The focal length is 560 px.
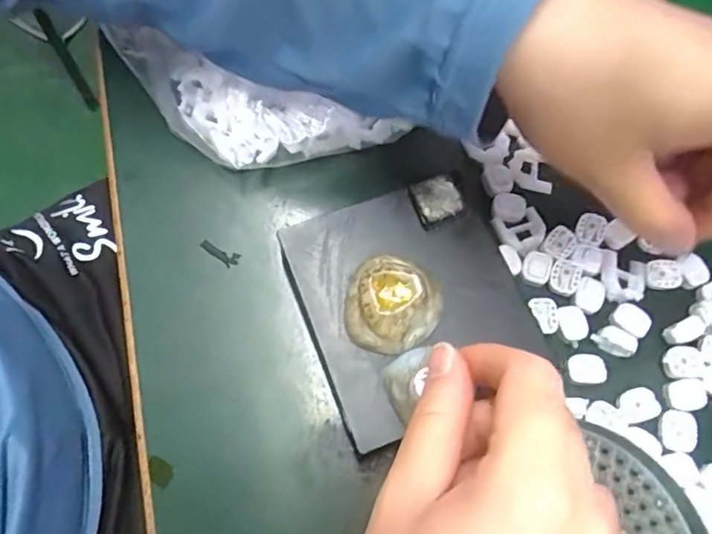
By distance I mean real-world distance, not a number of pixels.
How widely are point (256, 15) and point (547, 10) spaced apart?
11.4 centimetres

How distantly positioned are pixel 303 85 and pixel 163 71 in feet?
0.334

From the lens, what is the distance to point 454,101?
0.204 metres

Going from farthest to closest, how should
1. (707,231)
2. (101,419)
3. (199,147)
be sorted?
(101,419), (199,147), (707,231)

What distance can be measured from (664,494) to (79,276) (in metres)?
0.414

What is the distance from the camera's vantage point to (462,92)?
19.9cm

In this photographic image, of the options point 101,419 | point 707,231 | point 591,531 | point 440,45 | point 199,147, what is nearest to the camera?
point 591,531

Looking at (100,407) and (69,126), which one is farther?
(69,126)

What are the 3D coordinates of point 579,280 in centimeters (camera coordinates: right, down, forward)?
(10.6, 0.6, 26.3)

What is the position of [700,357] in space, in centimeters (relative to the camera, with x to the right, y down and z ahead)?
(15.3, 4.0, 24.8)

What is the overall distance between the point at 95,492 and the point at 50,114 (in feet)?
3.785

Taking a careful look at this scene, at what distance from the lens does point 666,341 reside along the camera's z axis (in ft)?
0.833

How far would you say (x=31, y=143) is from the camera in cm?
128.4

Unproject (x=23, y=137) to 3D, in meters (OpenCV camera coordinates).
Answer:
(-0.763, -0.298, 1.281)

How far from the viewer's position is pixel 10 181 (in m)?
1.284

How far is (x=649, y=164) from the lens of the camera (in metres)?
0.195

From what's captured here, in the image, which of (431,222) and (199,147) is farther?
(199,147)

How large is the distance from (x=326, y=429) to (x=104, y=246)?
0.302 meters

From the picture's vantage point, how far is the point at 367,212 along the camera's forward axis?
0.842 ft

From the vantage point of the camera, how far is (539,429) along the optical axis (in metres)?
0.159

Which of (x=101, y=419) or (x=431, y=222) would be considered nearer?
(x=431, y=222)

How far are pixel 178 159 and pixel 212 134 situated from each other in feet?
0.084

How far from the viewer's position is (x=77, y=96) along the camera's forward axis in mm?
1273
